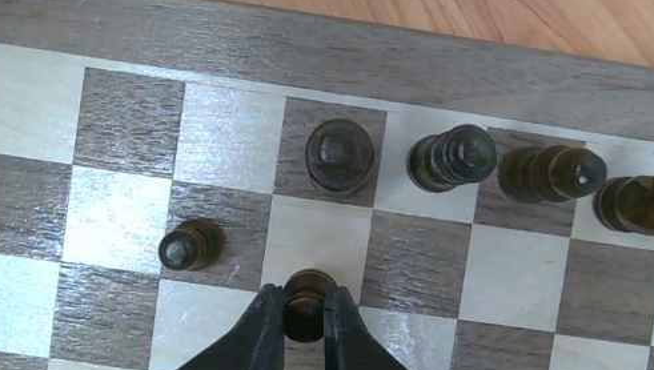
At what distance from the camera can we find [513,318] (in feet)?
0.569

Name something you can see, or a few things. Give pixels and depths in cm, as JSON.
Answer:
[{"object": "dark pawn", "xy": [307, 286], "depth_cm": 15.5}]

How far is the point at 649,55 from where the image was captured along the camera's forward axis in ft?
0.658

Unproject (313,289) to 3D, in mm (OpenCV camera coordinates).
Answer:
(-3, 28, 152)

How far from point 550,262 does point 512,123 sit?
44 millimetres

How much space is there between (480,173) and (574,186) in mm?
26

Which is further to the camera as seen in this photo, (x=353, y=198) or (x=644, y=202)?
(x=353, y=198)

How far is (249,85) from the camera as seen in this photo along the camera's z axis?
0.175 metres

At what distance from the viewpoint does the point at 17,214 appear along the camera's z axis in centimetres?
17.3

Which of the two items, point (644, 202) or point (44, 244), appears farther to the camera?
point (44, 244)

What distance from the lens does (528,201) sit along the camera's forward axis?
0.171m

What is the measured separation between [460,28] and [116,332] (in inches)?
5.92

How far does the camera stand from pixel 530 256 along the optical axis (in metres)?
0.174

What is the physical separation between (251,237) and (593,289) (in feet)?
0.349

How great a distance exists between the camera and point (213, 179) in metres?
0.174

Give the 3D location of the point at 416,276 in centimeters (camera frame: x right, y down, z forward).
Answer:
(2.7, 2.8, 17.4)

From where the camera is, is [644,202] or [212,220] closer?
[644,202]

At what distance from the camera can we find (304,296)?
14.7 cm
